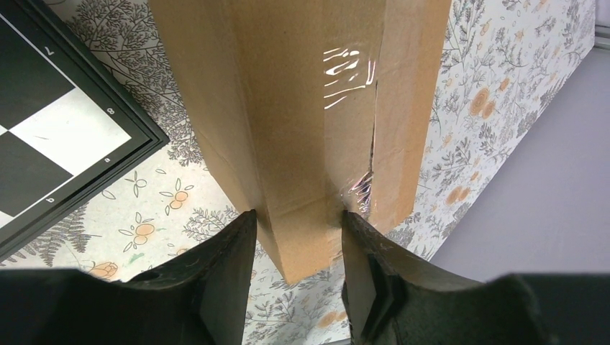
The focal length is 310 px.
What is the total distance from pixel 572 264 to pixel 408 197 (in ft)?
1.76

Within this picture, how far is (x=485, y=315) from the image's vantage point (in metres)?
0.04

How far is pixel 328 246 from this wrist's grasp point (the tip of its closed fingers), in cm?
2.4

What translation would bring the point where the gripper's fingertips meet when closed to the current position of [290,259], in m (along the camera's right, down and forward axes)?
(-0.005, 0.022, -0.001)

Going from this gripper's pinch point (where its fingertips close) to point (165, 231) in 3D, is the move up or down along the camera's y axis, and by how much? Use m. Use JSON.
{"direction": "down", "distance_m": 0.026}

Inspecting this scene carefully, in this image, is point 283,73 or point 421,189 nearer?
point 283,73

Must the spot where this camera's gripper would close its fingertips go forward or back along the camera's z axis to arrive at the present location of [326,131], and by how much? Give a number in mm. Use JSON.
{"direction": "back", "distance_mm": 35}

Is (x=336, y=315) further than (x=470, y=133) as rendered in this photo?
Yes

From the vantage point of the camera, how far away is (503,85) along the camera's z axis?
43.9 centimetres

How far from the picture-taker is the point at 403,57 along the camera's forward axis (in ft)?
0.39

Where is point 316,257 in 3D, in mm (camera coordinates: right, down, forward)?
(5, 42, 158)

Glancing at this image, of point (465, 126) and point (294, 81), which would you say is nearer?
point (294, 81)

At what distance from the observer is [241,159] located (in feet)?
0.40

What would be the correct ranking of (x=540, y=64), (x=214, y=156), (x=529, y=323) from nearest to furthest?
(x=529, y=323)
(x=214, y=156)
(x=540, y=64)

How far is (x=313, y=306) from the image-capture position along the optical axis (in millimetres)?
456

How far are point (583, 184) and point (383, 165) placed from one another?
1.954 feet

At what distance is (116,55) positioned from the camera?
6.64 inches

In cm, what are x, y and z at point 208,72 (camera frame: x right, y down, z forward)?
(-3.6, -3.8, 11.4)

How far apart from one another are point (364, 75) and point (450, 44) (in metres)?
0.27

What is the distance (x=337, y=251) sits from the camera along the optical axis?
16.6cm

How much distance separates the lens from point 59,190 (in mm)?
168

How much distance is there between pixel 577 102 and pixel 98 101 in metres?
0.74

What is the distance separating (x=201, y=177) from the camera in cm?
23.8

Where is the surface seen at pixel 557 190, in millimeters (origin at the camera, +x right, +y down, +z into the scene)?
(459, 27, 558)

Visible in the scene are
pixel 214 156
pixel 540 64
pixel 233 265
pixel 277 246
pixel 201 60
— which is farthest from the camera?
pixel 540 64

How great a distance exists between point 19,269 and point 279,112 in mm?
76

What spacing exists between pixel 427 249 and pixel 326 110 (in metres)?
0.57
